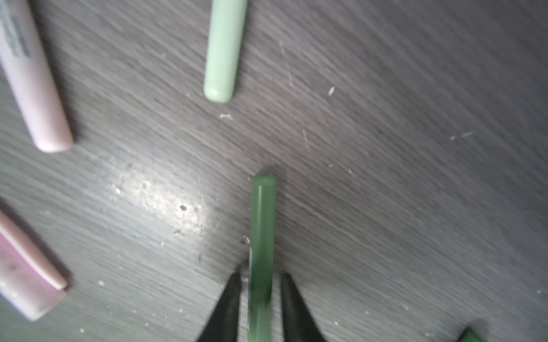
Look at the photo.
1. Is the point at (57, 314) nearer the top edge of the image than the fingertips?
No.
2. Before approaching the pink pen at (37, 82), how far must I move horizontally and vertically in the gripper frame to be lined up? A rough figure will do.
Go 8 cm left and 8 cm up.
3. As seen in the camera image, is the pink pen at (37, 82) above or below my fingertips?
The pink pen at (37, 82) appears above the fingertips in the camera image.
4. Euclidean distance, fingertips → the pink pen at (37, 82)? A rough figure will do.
My estimate: 11 cm.
